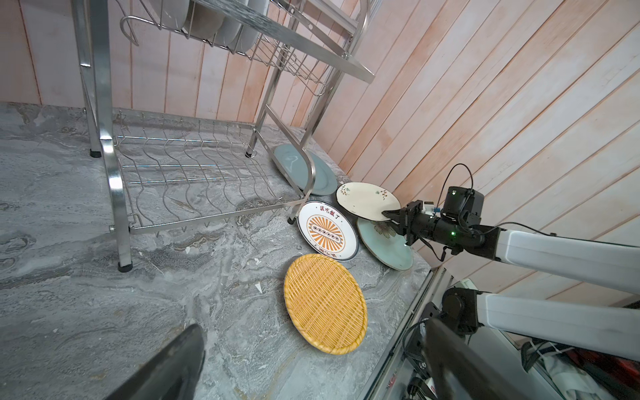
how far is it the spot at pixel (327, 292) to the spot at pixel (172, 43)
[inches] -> Close to 24.3 inches.
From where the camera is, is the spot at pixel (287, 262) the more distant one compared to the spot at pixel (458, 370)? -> yes
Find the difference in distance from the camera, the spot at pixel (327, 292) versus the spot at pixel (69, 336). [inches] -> The spot at pixel (327, 292) is farther by 7.8 inches.
